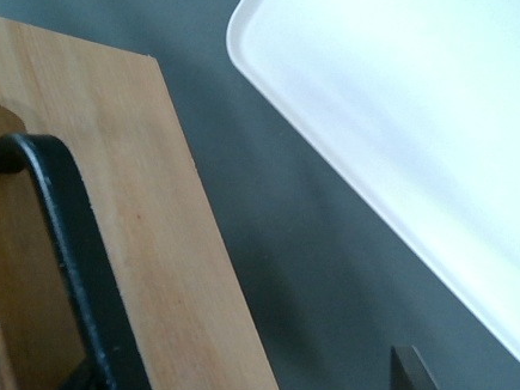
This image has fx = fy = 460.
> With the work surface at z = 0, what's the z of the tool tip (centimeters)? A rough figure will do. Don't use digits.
Twenty-three centimetres
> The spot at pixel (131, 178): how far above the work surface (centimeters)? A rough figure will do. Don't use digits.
Twenty centimetres
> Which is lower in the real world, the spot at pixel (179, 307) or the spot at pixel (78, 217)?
The spot at pixel (179, 307)
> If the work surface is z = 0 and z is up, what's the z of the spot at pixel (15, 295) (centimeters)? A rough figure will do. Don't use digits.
Twenty-seven centimetres
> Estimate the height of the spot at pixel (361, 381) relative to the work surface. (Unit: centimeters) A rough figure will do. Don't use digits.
Zero centimetres
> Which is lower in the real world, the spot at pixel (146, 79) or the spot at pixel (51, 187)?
The spot at pixel (146, 79)
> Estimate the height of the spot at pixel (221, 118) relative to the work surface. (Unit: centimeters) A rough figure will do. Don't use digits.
Zero centimetres
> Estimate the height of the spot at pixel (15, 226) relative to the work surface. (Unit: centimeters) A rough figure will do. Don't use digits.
Twenty-six centimetres
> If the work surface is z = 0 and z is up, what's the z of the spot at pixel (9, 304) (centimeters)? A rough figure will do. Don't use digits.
Twenty-seven centimetres
